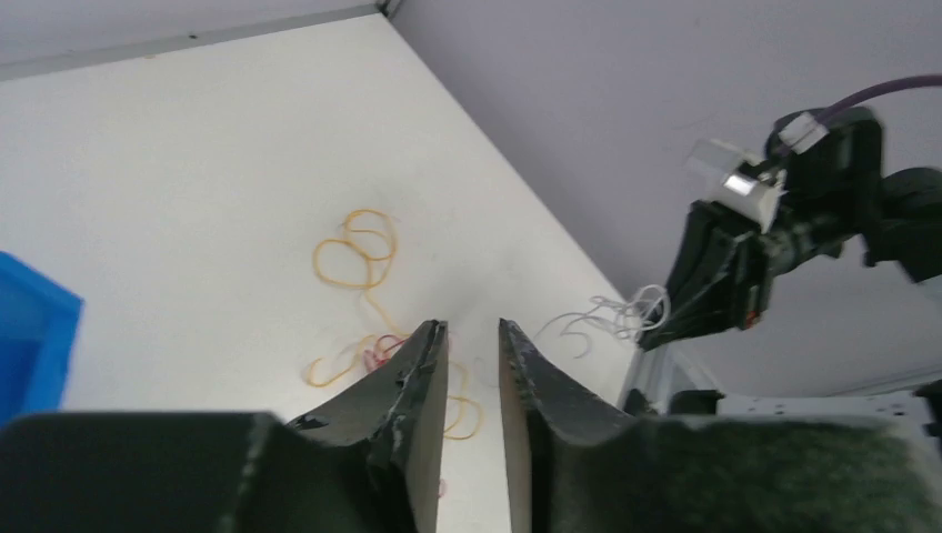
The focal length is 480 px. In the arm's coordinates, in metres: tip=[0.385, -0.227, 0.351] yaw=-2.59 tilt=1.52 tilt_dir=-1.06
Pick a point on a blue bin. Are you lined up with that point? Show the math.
Blue bin: at (40, 310)
Spot straight below the gripper: (220, 496)
Offset right in the image ≈ -0.145 m
Offset up in the image ≈ 0.082 m
Image right, in the arm's axes = (cos(yaw), sin(yaw)) = (cos(-2.59), sin(-2.59)) = (-0.852, -0.524)
Image up, in the arm's axes = (-sin(yaw), cos(yaw)) = (0.524, -0.852)
Move = offset right × image right + offset up × image up = -0.145 × (-0.852, -0.524) + 0.082 × (0.524, -0.852) = (0.167, 0.006) m
Goal = tip + move = (0.385, -0.227) + (0.167, 0.006) = (0.552, -0.221) m
Length of the move = √(0.167² + 0.006²) = 0.167 m
Lined up (within 0.02 m)? 0.167 ≥ 0.02, so no
